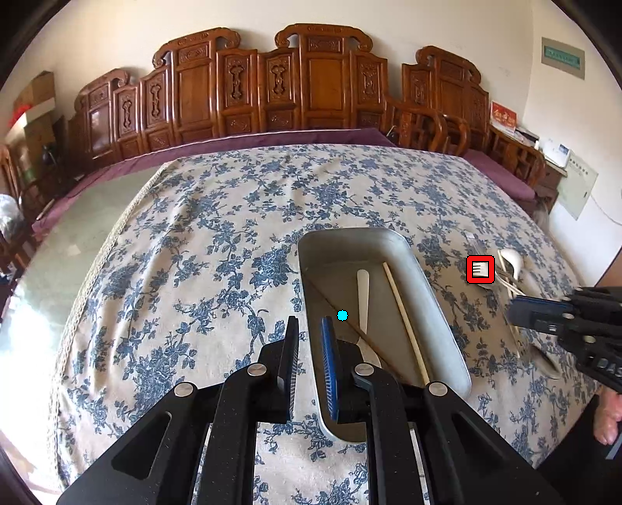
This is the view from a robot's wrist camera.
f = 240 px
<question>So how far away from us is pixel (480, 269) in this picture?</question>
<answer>Somewhere near 27.4 centimeters.</answer>
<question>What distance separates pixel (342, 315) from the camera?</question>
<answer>24.7 centimeters or so.</answer>
